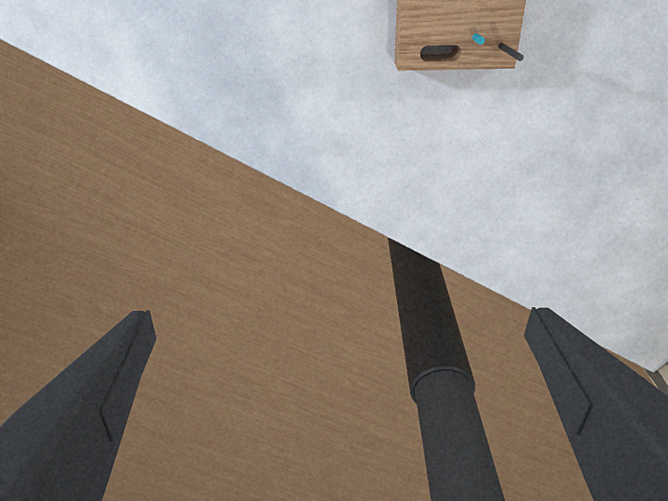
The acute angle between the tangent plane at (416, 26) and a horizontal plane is 0 deg.
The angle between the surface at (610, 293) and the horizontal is 0 deg.
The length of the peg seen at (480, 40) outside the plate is 1.9cm.
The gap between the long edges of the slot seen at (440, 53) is 1.3cm.
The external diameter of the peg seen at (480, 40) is 0.6cm.
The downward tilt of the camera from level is 58 deg.
